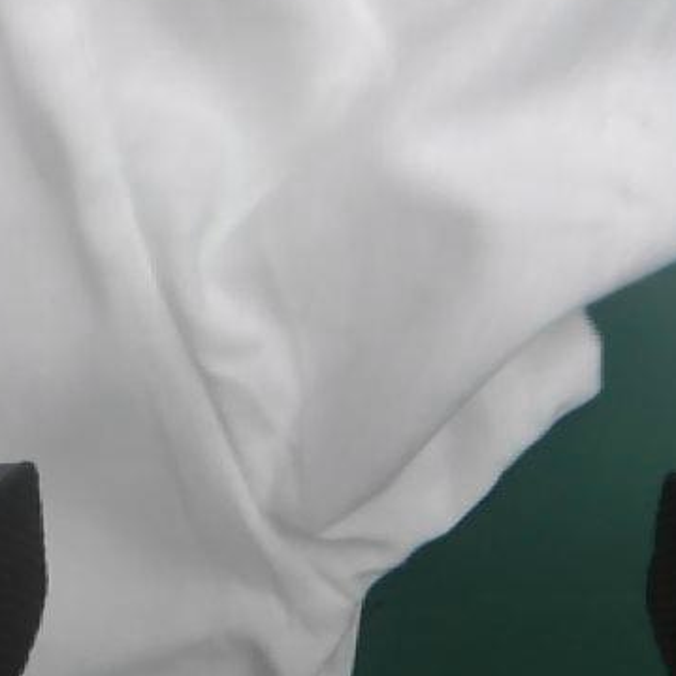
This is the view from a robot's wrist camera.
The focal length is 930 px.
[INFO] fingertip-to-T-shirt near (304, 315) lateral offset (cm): left: 0.9
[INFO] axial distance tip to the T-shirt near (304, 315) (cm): 7.1
